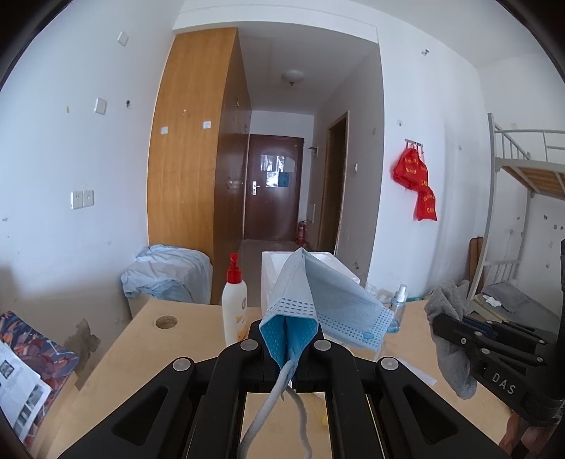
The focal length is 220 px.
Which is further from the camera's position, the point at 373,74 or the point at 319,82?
the point at 319,82

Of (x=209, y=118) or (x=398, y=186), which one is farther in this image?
(x=398, y=186)

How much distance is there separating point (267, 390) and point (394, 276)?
1.957 metres

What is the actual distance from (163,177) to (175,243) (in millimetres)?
542

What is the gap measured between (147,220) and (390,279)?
2131 mm

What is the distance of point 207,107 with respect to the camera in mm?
1343

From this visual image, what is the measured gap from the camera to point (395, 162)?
1.471m

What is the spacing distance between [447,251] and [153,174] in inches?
109.27

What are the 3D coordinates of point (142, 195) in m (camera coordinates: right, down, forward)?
(-1.099, -0.393, 1.397)

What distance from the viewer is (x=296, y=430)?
0.231 metres

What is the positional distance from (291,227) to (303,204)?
48.4 cm

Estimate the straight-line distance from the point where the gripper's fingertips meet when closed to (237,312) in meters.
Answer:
0.278

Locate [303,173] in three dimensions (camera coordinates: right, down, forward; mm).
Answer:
(383, -1368, 3957)

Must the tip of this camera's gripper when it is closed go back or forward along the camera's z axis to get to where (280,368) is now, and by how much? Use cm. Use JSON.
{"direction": "back", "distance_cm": 5.7}

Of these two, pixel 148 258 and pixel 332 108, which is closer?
pixel 148 258

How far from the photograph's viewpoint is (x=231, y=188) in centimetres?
236.8

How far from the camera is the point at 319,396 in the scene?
0.978ft

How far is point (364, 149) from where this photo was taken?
5.793ft

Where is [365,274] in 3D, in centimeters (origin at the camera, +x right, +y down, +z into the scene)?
(70.0, 24.6, 175.6)

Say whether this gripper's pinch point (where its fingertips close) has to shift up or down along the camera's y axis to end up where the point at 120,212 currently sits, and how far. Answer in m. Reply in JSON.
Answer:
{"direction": "up", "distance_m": 0.254}

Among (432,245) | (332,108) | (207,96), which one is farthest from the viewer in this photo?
(332,108)

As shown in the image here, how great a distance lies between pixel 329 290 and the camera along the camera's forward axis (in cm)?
14.0

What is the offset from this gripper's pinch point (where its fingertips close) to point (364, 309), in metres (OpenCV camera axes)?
(0.058, 0.011, 0.013)

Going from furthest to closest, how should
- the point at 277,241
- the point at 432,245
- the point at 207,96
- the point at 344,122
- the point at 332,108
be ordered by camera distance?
the point at 277,241 → the point at 332,108 → the point at 344,122 → the point at 432,245 → the point at 207,96

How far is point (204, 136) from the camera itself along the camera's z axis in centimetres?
140.9

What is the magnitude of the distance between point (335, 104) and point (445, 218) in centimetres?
202.2

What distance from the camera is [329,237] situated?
122.69 inches
